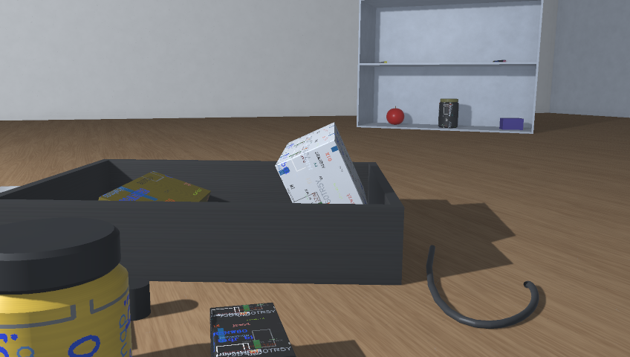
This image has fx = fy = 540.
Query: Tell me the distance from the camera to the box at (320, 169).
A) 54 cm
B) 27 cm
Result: A
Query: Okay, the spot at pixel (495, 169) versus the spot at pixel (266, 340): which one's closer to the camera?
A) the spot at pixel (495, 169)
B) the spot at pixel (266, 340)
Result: B
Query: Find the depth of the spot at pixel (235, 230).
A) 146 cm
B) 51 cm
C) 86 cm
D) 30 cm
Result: B
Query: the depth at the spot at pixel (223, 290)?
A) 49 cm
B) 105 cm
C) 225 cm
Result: A
